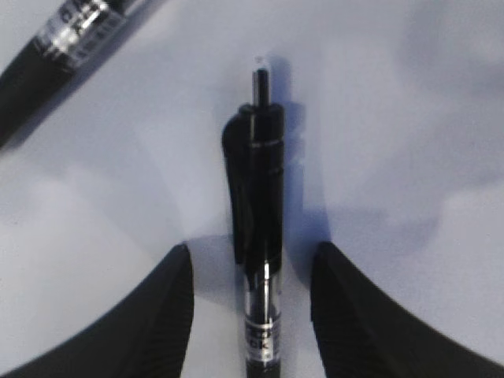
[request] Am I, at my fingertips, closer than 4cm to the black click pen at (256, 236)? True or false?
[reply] true
